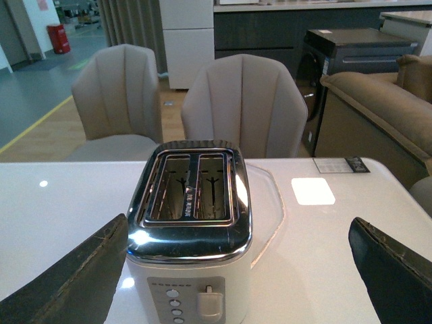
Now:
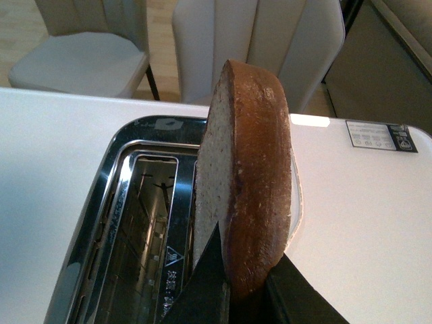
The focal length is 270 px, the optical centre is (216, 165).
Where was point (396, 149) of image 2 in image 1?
[353, 172]
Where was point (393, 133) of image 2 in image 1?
[350, 163]
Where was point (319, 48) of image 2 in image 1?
[291, 120]
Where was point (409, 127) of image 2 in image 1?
[362, 158]
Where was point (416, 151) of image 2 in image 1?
[368, 171]
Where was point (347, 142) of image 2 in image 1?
[315, 170]
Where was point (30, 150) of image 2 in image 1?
[86, 196]
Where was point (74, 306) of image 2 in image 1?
[141, 209]
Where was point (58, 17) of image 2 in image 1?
[95, 127]
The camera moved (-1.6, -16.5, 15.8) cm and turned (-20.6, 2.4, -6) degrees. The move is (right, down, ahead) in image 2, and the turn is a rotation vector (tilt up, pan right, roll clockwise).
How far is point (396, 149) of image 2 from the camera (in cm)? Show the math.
Match in image 1: (353, 172)
Lens distortion: small
Without the rotation = (353, 172) rotated by (20.6, -2.4, 6) degrees = (349, 87)
Disparity in y = 87 - 149 = -62 px
Pixels from centre = 87 - 165 = -78 px
Depth = (focal length * move down - pixels from centre * move ahead) / disparity = (270 * (-16.5) - (-78) * 15.8) / (-62) = (-4455 - (-1232.4)) / (-62) = -3222.6 / (-62) = 52.0 cm
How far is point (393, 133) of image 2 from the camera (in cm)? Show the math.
Match in image 1: (350, 163)
Lens distortion: small
Without the rotation = (350, 163) rotated by (20.6, -2.4, 6) degrees = (348, 77)
Disparity in y = 77 - 133 = -56 px
Pixels from centre = 77 - 165 = -88 px
Depth = (focal length * move down - pixels from centre * move ahead) / disparity = (270 * (-16.5) - (-88) * 15.8) / (-56) = (-4455 - (-1390.4)) / (-56) = -3064.6 / (-56) = 54.7 cm
